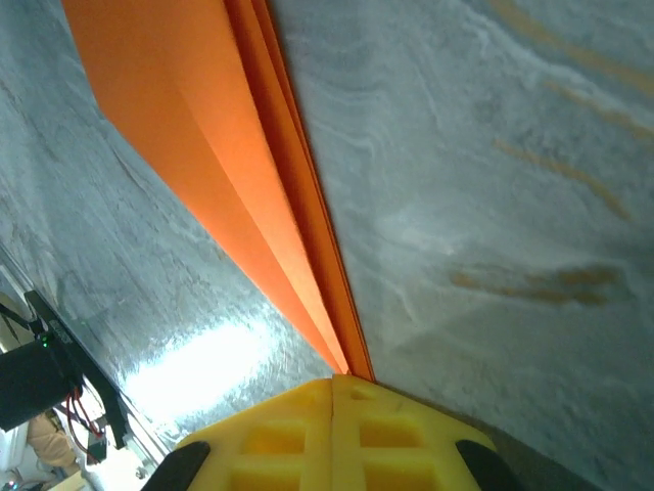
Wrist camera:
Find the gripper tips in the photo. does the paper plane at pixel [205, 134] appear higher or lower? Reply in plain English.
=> In the photo, the paper plane at pixel [205, 134] appears higher than the gripper tips.
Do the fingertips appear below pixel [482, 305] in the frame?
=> Yes.
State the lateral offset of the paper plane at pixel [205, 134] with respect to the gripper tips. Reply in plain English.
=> Looks like 3.2 centimetres to the left.
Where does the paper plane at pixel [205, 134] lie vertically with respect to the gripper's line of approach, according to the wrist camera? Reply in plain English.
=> 5.4 centimetres up.
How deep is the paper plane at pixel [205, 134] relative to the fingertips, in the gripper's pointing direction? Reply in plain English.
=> 3.5 centimetres more.
